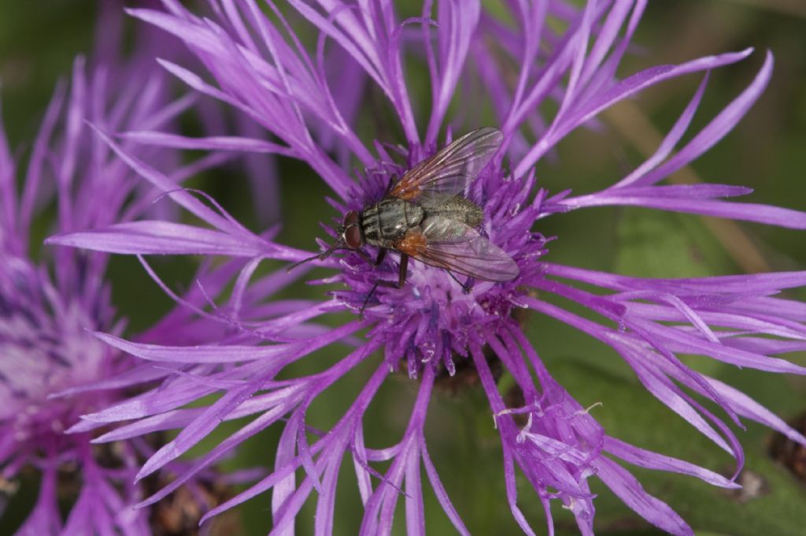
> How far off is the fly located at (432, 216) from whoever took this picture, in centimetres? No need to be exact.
The camera is 9 cm from the fly located at (432, 216).
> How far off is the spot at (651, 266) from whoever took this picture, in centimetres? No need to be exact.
The camera is 10 cm from the spot at (651, 266).
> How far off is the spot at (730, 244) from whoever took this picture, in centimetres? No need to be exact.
The camera is 12 cm from the spot at (730, 244).
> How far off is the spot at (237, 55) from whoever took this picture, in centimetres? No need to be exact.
The camera is 9 cm from the spot at (237, 55).
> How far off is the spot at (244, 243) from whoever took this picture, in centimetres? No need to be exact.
The camera is 9 cm from the spot at (244, 243).
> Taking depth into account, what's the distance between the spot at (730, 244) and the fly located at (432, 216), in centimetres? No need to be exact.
Roughly 3 cm.
